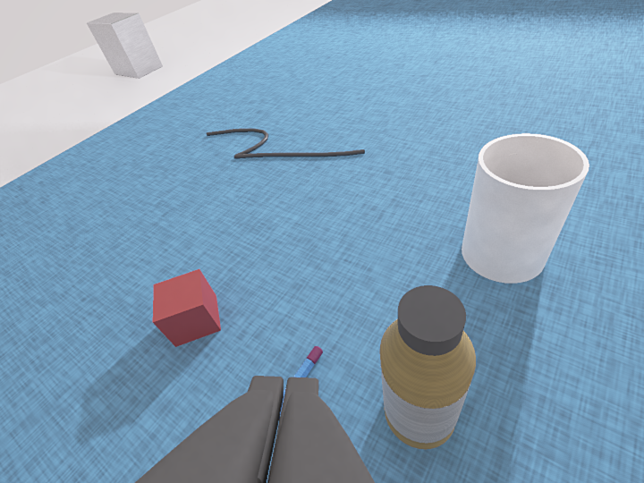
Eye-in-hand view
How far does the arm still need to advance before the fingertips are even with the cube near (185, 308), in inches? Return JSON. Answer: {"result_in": 7}
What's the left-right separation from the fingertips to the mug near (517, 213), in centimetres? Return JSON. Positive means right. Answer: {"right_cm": 15}
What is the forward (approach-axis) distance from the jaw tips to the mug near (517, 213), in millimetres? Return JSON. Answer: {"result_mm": 174}
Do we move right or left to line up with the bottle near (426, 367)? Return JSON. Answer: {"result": "right"}
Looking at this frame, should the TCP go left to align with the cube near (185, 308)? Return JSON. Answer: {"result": true}
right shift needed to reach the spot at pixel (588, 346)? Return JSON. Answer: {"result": true}
